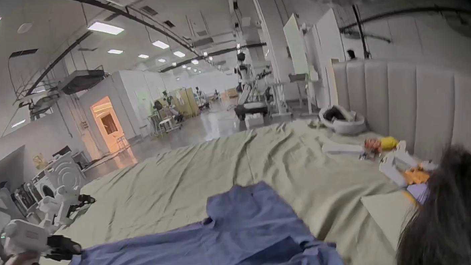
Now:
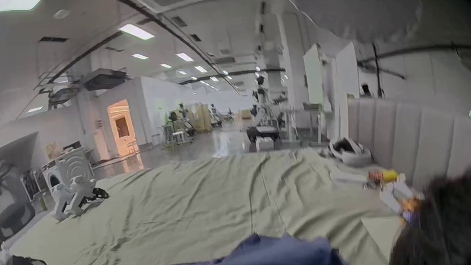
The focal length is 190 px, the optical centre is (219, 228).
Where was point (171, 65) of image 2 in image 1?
[148, 55]
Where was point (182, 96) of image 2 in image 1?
[165, 83]
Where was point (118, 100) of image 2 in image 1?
[99, 99]
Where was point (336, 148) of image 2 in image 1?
[326, 117]
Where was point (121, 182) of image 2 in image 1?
[106, 183]
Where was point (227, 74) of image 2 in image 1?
[207, 56]
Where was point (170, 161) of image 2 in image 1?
[159, 150]
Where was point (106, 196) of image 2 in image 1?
[93, 200]
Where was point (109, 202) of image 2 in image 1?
[94, 207]
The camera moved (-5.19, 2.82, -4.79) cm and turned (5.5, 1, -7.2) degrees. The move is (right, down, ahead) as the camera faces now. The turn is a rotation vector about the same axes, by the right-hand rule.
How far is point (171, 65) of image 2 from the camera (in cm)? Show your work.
Match in image 1: (148, 55)
Lens distortion: too large to triangulate
Depth ≈ 540.9 cm
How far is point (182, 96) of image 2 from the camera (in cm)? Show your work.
Match in image 1: (165, 83)
Lens distortion: too large to triangulate
Depth ≈ 616.8 cm
